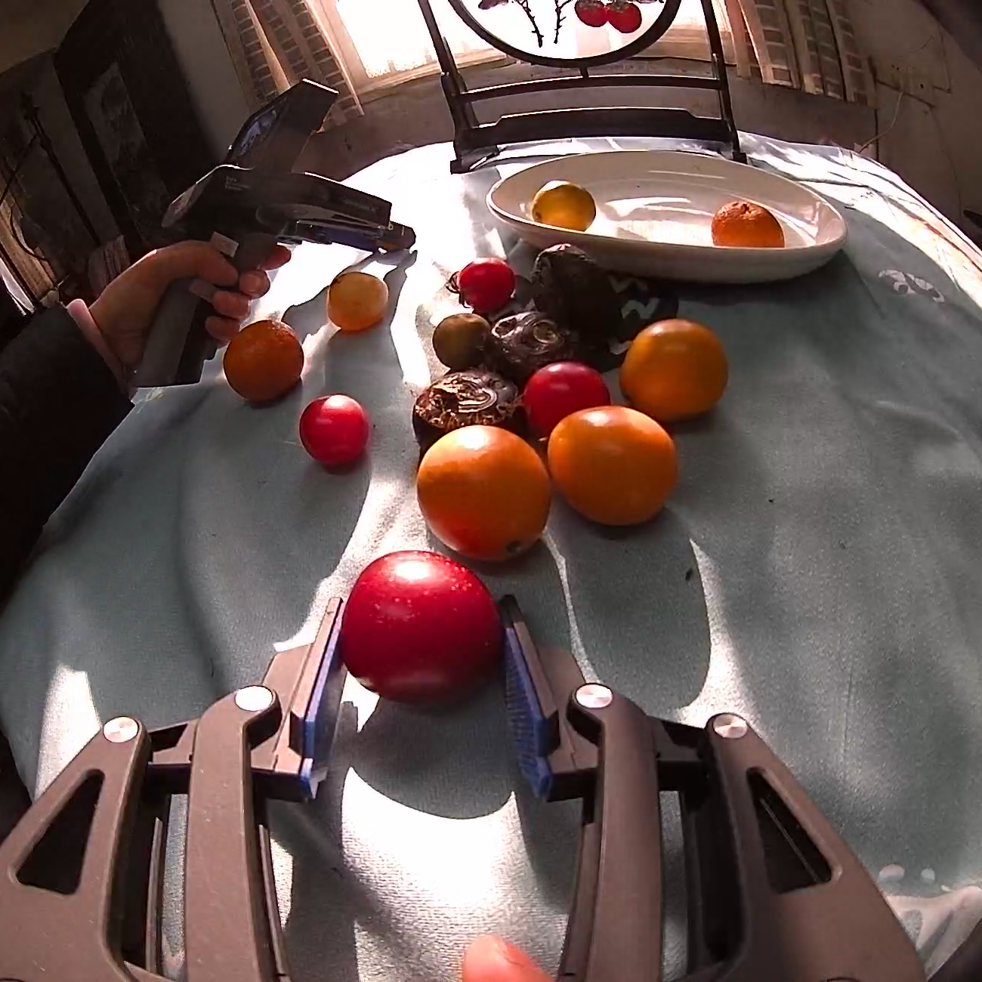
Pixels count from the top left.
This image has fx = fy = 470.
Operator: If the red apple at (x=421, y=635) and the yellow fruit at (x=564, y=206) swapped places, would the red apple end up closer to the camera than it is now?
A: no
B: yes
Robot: A
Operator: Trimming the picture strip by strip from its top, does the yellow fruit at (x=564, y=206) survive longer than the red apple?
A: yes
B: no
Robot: B
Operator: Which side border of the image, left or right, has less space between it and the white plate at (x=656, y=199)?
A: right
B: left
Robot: A
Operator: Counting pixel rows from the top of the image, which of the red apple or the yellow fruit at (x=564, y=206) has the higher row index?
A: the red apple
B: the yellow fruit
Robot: A
